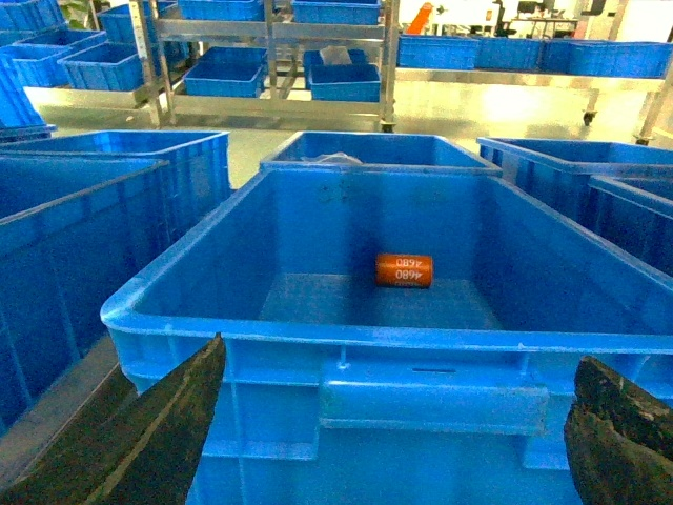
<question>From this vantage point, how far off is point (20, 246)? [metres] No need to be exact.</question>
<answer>0.34 m.</answer>
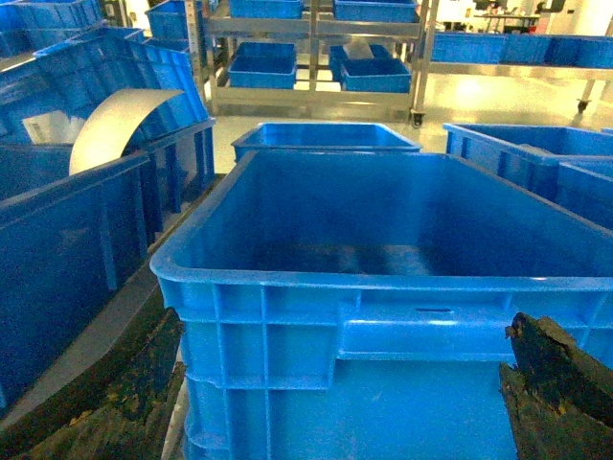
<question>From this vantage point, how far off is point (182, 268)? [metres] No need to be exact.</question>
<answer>0.21 m.</answer>
